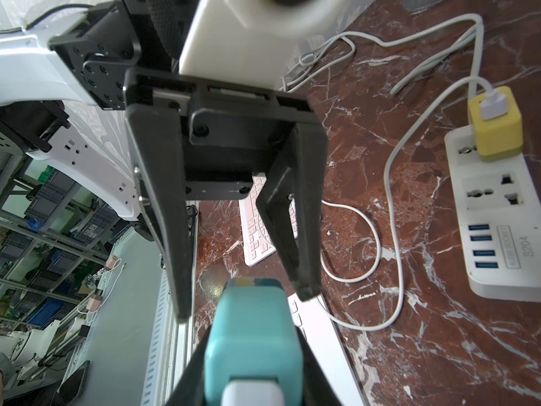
### Suppose the plug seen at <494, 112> were placed in the teal charger block seen at <253, 345>'s spot. Would it appear smaller in the camera image than it does now?
no

### If a card slides sideways across the lens and the teal charger block seen at <253, 345> is still visible after the plug is hidden, which side did the card come from, left or right?
right

### If the plug were turned to face the teal charger block seen at <253, 345>, would it be facing to the right or left in the photo?
left

### Suppose the teal charger block seen at <253, 345> and the plug were shifted, keeping their distances from the camera, so it looked straight through both. Which would be at the back, the plug or the teal charger block seen at <253, 345>?
the plug

